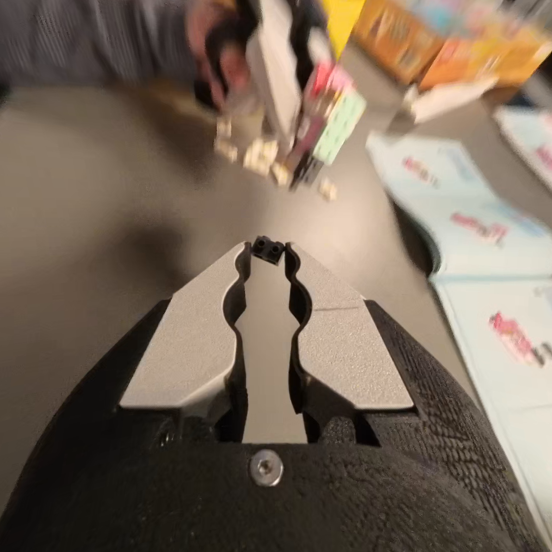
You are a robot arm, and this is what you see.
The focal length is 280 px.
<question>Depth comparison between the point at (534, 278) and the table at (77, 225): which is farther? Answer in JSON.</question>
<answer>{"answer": "point at (534, 278)"}</answer>
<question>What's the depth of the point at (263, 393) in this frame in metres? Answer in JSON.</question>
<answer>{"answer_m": 0.170}</answer>
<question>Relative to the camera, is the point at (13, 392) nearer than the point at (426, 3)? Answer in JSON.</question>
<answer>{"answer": true}</answer>
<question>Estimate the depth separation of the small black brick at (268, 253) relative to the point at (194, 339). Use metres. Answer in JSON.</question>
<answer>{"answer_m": 0.063}</answer>
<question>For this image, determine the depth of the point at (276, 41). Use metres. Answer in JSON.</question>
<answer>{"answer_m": 0.154}</answer>
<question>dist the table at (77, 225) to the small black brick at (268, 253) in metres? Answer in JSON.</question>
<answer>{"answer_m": 0.150}</answer>
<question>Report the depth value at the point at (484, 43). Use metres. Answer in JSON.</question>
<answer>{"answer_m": 0.379}</answer>
